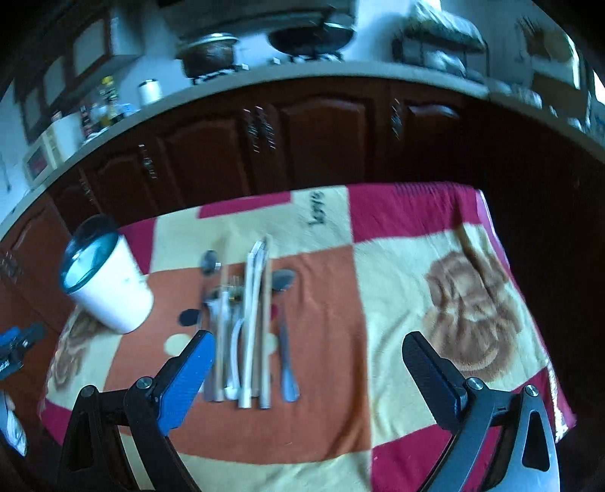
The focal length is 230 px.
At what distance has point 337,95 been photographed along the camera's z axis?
0.528m

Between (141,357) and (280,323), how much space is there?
0.194 meters

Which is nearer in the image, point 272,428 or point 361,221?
point 272,428

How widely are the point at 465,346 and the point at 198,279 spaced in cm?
36.0

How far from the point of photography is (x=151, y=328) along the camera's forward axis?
0.266 metres

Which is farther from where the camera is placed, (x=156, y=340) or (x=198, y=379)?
(x=156, y=340)

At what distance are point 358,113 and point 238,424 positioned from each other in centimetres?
75.4

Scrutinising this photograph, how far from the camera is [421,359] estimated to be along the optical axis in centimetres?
8.4

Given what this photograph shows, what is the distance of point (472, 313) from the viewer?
0.226 metres

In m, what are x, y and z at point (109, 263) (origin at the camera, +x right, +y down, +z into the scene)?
(-0.228, -0.007, 0.203)

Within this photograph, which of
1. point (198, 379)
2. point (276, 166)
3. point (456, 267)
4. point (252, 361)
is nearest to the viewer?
point (198, 379)

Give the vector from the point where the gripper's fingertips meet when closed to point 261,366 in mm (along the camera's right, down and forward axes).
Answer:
(-45, 62, 89)

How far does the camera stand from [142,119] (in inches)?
19.48

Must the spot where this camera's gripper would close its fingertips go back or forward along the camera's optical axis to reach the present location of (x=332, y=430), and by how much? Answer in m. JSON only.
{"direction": "forward", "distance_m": 0.042}

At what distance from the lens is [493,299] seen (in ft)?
0.756

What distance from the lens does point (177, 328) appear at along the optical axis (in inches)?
10.40

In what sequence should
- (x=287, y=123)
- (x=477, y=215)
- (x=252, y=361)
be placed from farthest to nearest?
(x=287, y=123)
(x=477, y=215)
(x=252, y=361)

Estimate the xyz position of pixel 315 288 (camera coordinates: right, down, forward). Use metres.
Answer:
(0.014, 0.025, 0.289)

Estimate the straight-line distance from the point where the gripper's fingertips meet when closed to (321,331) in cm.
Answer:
12.3

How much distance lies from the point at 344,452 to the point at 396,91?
80.4 cm

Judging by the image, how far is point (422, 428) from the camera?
6.16 inches

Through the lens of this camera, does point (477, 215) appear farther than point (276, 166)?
No

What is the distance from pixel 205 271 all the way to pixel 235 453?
253 mm

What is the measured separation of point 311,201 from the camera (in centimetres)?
34.3

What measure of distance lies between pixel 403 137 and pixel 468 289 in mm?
584

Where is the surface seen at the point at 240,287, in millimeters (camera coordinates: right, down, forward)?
(-82, 23, 290)

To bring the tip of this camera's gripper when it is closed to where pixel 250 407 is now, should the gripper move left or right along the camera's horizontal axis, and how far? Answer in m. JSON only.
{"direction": "left", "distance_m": 0.054}
